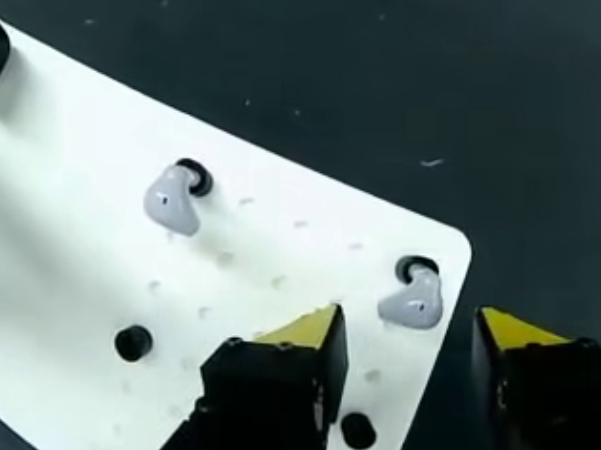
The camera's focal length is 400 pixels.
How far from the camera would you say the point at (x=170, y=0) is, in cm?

15.1 cm.

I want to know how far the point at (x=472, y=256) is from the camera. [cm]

14.5 cm.

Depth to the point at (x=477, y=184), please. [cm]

14.7 cm.

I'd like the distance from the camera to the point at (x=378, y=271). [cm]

13.6 cm.

